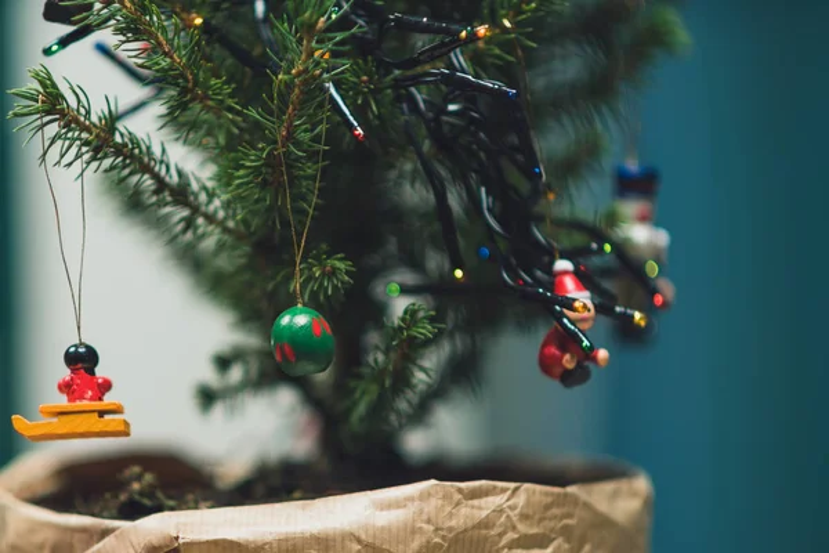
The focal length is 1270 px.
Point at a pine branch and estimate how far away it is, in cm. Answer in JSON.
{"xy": [116, 152], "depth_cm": 47.5}
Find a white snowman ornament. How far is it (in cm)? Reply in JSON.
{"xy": [641, 234], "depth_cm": 59.4}
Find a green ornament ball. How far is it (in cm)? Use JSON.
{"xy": [301, 342], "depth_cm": 45.5}
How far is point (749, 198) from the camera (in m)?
0.78
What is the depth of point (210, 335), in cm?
89.0
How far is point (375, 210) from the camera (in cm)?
58.3
